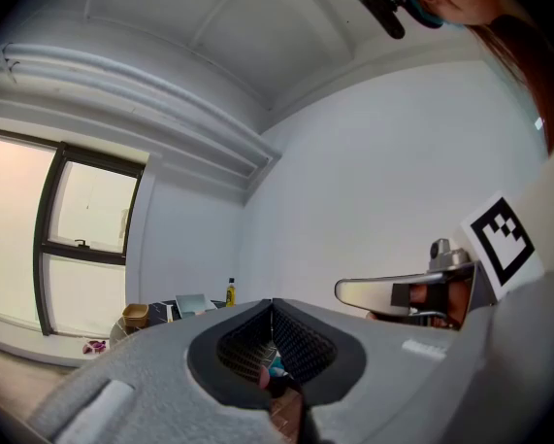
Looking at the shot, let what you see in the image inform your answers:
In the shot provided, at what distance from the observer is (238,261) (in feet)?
5.03

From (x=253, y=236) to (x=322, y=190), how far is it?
0.79 metres

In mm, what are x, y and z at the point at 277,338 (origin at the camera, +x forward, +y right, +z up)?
(89, 1, -85)

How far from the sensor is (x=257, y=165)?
156.7 centimetres

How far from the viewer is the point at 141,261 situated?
875 mm

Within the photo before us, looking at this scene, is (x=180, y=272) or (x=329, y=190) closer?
(x=329, y=190)

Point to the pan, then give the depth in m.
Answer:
(195,302), 0.652 m

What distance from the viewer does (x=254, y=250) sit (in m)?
1.39

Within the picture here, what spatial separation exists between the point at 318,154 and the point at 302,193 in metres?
0.35

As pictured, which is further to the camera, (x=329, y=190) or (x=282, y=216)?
(x=282, y=216)

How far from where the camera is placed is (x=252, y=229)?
147.1 centimetres

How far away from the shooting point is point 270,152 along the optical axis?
4.352 feet

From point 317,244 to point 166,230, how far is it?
3.969 feet

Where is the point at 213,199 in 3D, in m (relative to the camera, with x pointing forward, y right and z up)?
(1.406, -0.636, 0.229)

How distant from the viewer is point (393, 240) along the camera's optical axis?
66.2 cm

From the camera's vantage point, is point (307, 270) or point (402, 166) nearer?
point (402, 166)

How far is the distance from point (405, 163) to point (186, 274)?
1.81m

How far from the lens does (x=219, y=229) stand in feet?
4.66
